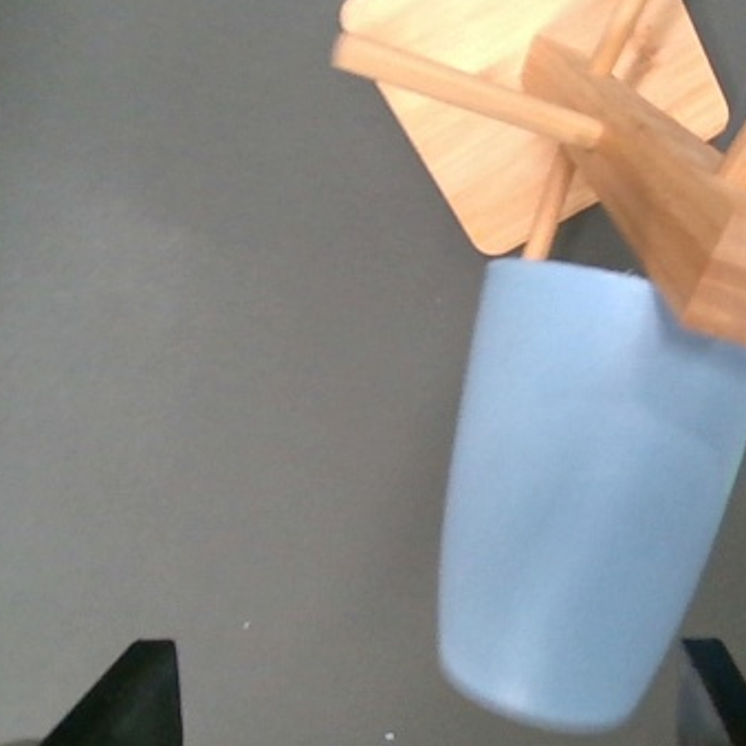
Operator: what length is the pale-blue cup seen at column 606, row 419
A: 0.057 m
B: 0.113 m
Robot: B
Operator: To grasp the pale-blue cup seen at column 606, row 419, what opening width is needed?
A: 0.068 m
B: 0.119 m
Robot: A
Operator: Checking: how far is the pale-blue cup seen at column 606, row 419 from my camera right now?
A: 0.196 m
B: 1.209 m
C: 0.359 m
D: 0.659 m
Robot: A
